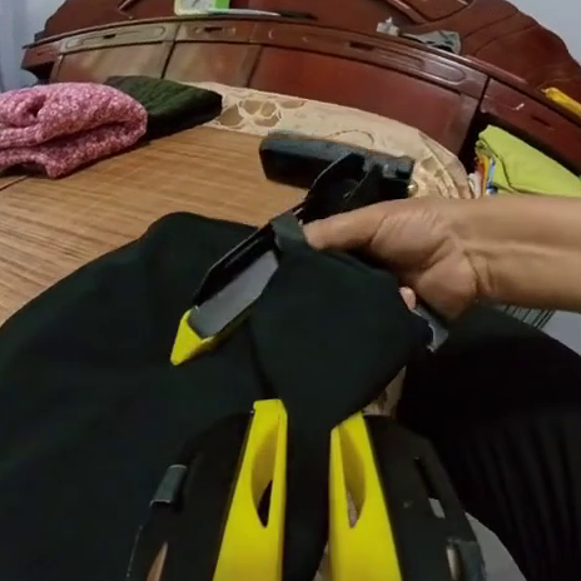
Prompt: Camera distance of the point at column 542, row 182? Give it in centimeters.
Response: I'd say 70.0 cm.

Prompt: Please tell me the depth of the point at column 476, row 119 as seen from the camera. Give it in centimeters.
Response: 89.0 cm or so.

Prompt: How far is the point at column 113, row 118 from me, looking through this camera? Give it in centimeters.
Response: About 69.5 cm from the camera.

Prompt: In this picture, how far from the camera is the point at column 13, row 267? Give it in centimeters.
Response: I'd estimate 39.9 cm.

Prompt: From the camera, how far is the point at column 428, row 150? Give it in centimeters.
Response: The point at column 428, row 150 sits about 87.1 cm away.

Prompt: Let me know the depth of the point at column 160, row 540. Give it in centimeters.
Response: Estimated at 6.1 cm.

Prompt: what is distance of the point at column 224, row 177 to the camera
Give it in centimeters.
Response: It's 67.0 cm away.

